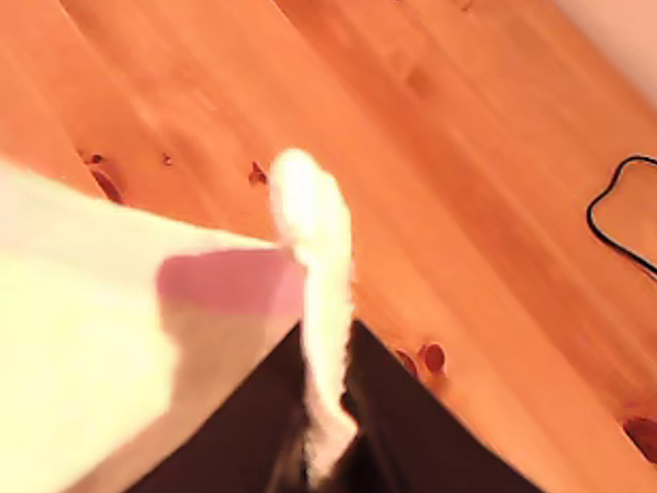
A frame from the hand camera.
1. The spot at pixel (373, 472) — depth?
10.0 cm.
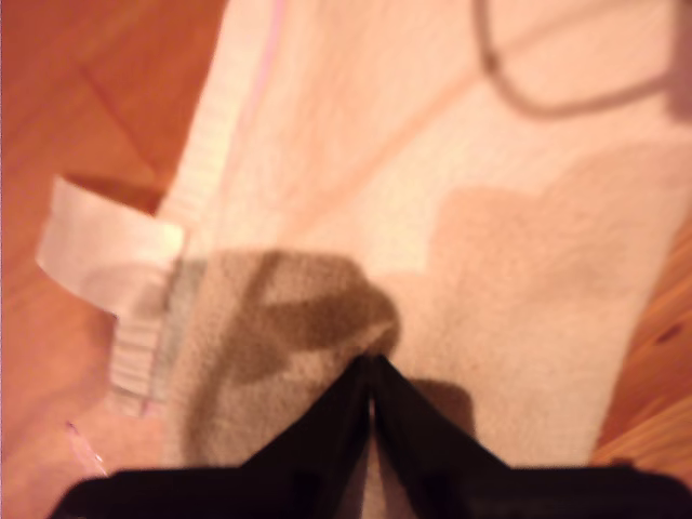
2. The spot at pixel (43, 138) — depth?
14.9 cm.
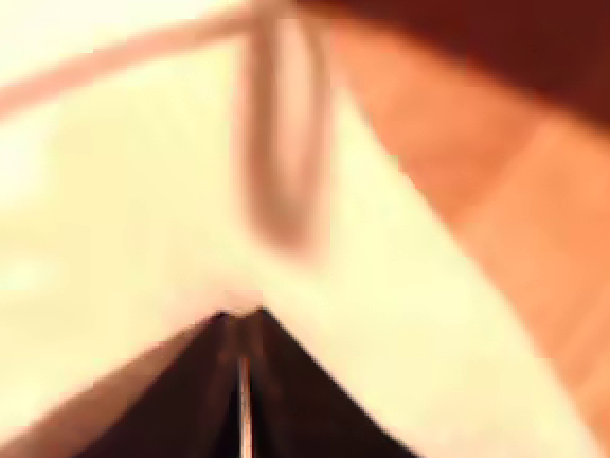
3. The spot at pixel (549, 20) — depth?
17.8 cm.
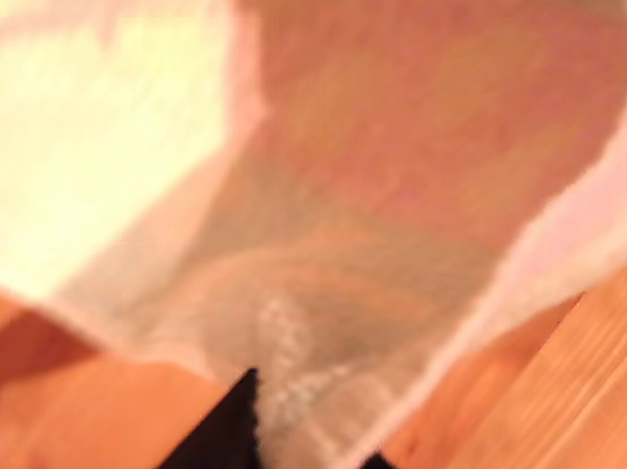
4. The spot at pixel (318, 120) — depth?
27.9 cm.
